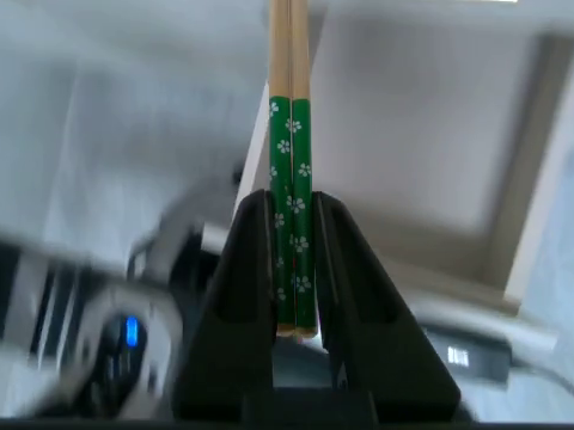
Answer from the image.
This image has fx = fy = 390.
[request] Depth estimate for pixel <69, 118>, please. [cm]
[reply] Roughly 117.3 centimeters.
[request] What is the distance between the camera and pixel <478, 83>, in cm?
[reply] Roughly 58.8 centimeters from the viewpoint.
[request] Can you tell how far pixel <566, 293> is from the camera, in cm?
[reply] I'd say 85.4 centimeters.
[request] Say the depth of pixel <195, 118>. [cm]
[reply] It's roughly 105.6 centimeters from the lens.
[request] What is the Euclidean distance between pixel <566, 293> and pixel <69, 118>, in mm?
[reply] Around 1384 millimeters, point to point.
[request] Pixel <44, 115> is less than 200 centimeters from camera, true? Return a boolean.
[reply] true
